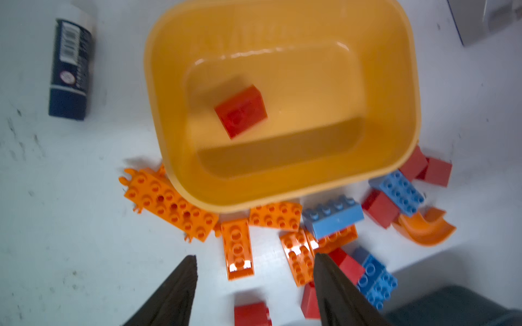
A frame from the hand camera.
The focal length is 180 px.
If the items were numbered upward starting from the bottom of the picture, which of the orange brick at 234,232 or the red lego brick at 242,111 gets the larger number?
the red lego brick
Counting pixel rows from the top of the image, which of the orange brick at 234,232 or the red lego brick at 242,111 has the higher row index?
the orange brick
